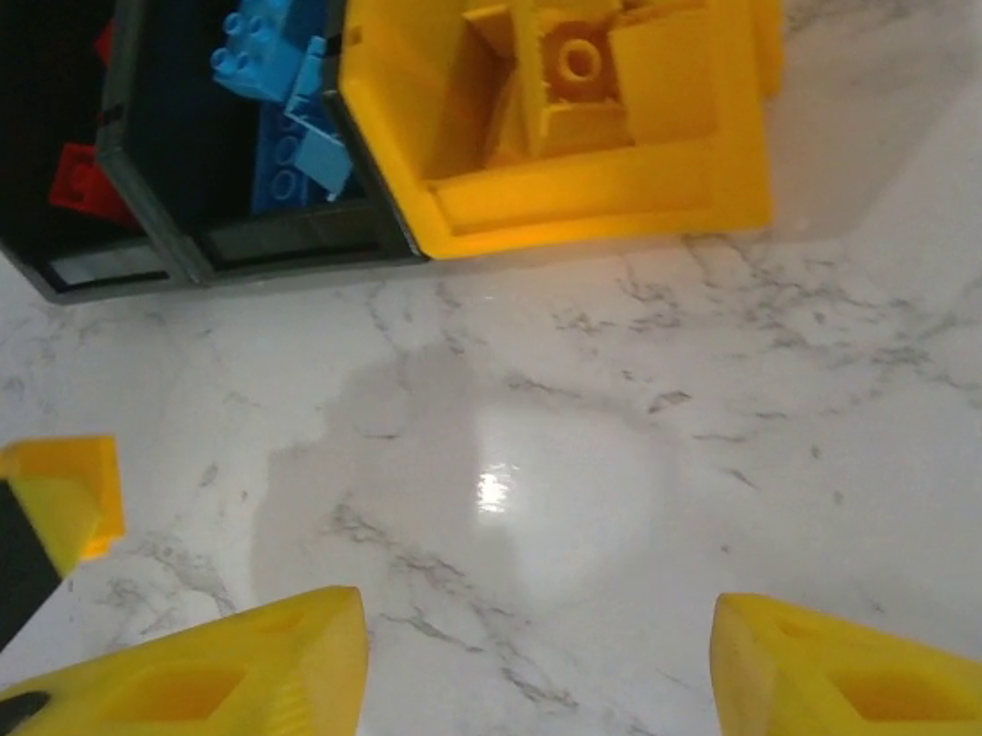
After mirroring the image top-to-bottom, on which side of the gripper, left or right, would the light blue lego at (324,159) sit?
Left.

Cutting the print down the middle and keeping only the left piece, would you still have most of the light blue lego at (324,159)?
Yes.

